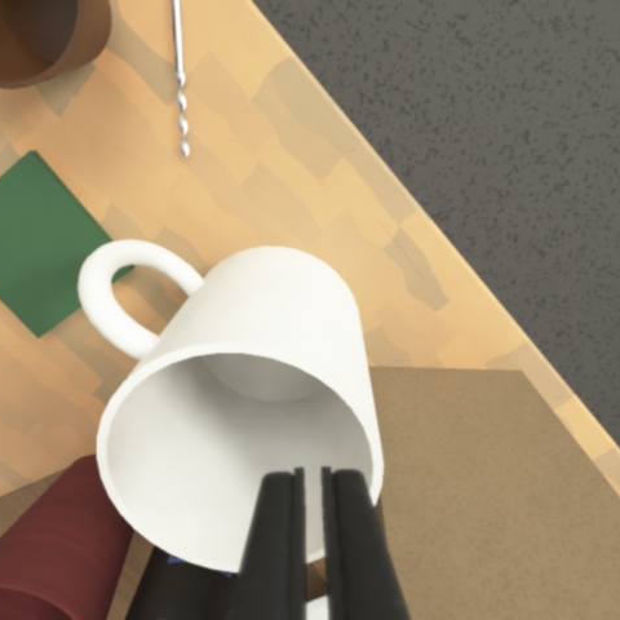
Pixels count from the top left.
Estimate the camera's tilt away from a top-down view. around 22°
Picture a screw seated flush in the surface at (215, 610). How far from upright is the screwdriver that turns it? around 90°
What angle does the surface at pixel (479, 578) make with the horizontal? around 90°
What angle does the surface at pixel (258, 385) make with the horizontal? around 0°
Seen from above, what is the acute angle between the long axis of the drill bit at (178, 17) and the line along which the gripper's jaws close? around 86°
